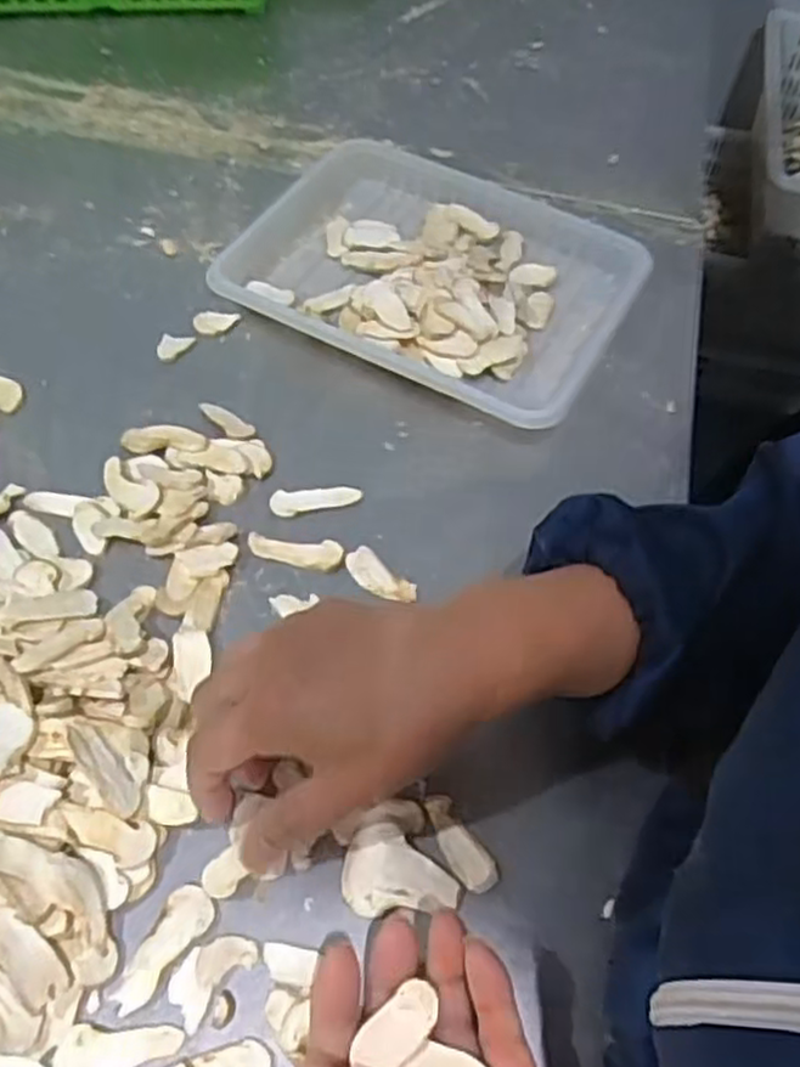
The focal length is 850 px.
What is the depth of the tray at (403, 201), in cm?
60.1
